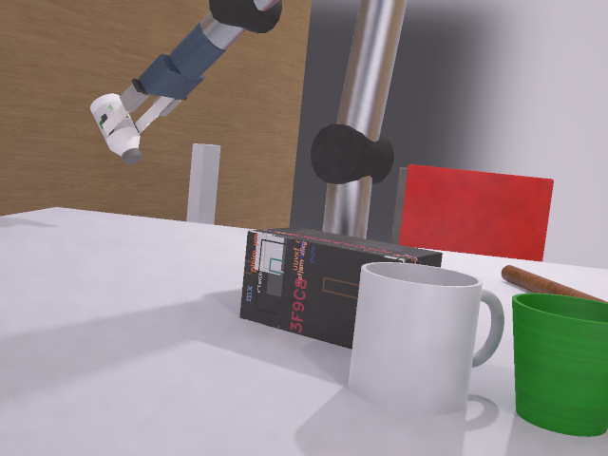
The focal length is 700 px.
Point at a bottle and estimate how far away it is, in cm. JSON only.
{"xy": [121, 133], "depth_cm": 112.8}
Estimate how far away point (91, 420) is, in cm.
40.8
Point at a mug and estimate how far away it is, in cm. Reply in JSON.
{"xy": [419, 336], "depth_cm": 46.4}
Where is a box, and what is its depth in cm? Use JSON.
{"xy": [313, 279], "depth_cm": 62.7}
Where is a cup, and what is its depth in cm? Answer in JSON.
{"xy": [561, 363], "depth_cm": 45.1}
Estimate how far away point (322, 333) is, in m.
0.624
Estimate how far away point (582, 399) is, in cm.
45.3
